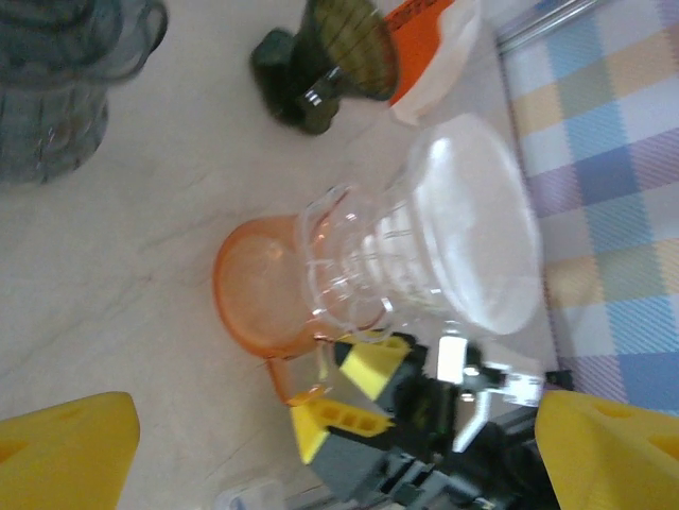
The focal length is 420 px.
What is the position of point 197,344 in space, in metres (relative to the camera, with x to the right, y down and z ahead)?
(-0.087, 0.057, 0.267)

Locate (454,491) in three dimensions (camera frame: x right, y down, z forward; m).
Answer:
(0.074, 0.143, 0.251)

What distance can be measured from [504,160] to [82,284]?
0.232 metres

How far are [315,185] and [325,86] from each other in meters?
0.096

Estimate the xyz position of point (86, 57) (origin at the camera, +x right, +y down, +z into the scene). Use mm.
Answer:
(-95, -76, 158)

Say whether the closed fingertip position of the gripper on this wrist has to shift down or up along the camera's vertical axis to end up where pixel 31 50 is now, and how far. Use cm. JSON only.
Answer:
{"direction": "up", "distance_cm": 10.8}

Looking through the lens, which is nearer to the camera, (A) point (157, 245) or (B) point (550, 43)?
(A) point (157, 245)

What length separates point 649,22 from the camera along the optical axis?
2.355 feet

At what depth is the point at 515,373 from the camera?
22.5cm

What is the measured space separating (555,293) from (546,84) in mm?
420

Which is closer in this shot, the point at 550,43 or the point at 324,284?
the point at 324,284

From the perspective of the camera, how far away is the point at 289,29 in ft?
1.303

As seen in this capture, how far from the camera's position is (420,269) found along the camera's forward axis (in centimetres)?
17.7

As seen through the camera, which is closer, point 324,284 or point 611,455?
point 611,455

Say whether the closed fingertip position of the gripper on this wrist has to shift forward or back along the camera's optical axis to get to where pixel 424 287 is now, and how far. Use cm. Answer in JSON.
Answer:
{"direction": "forward", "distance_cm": 8.7}

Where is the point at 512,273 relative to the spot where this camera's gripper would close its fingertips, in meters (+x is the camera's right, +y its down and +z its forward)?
(0.083, -0.027, 0.101)

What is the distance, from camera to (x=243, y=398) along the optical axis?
281 millimetres

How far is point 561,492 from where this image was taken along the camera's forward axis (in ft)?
0.277

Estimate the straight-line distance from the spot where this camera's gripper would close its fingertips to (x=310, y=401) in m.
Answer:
0.180

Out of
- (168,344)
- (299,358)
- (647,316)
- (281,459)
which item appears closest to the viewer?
(168,344)

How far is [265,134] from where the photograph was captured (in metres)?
0.347

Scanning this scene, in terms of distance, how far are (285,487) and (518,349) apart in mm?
440

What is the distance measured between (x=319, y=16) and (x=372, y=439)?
32.4 centimetres

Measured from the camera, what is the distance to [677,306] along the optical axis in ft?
2.127

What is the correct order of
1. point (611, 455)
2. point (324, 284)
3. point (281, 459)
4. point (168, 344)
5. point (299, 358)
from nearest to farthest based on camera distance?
point (611, 455)
point (324, 284)
point (168, 344)
point (281, 459)
point (299, 358)

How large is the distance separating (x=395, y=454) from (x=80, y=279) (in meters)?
0.202

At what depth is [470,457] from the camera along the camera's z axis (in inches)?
10.06
